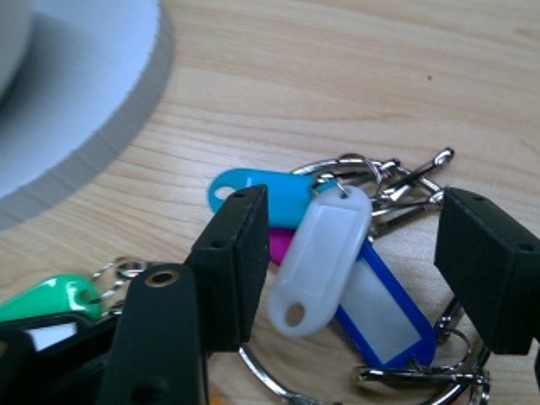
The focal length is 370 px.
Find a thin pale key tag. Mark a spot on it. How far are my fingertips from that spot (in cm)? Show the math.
Where the fingertips would meet: pixel (352, 223), depth ≈ 11.2 cm
Thin pale key tag: pixel (323, 253), depth ≈ 10.5 cm
Ahead = object depth - fingertip depth = 10.5 - 11.2 = -0.7 cm
Right of the fingertips ≈ -0.9 cm
Down from the fingertips ≈ 0.8 cm
Straight-line distance = √(ahead² + right² + down²) = √((-0.7)² + (-0.9)² + 0.8²) = 1.4 cm
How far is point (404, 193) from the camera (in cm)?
13.3
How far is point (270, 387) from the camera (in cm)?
10.7
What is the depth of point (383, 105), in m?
0.153
